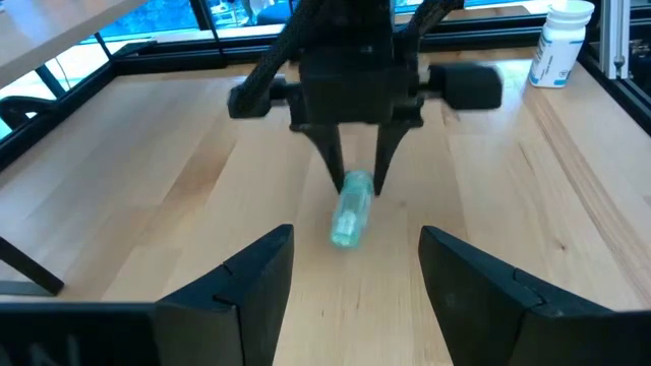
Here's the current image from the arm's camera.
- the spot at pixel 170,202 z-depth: 324 mm
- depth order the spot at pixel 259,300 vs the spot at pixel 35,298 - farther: the spot at pixel 35,298
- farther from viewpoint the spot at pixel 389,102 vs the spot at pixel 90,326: the spot at pixel 389,102
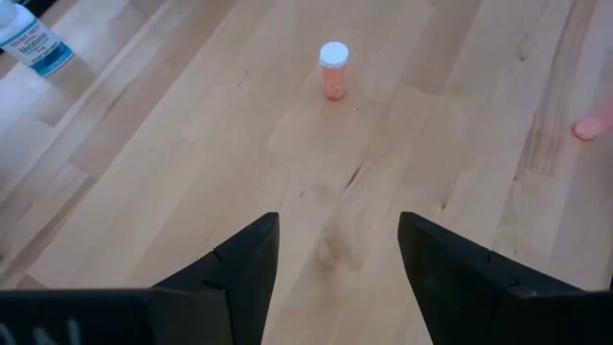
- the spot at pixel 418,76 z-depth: 343 mm
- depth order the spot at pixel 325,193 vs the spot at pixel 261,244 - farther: the spot at pixel 325,193
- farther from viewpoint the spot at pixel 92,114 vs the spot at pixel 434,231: the spot at pixel 92,114
